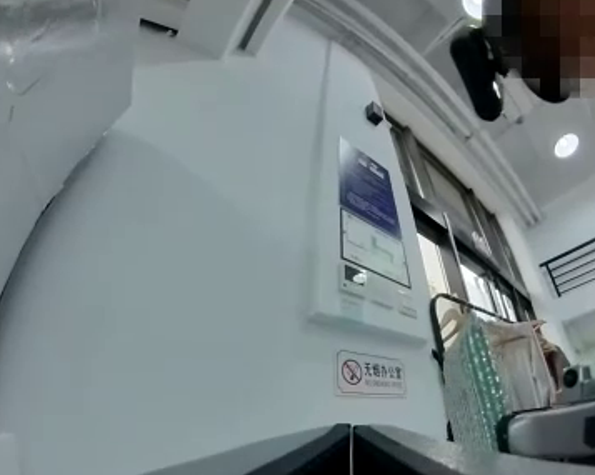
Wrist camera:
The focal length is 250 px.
The real-world distance between the point at <180, 217> and the point at <470, 164> is approximately 475.1 cm.
Seen from the camera, of the point at <177, 122> and the point at <180, 217> the further one is the point at <177, 122>.
Between the point at <452, 160> and the point at <259, 184>, the distance is 420.7 cm.
The estimated distance from the point at <177, 122> to the point at <392, 252> is 78.5 cm.
In camera coordinates, the point at <317, 259> has a depth of 64.9 cm.
Between the point at <392, 252> and the point at <470, 164>, the one lying at greater depth is the point at <470, 164>.
From the lens, the point at <259, 184> is about 74.6 cm away.
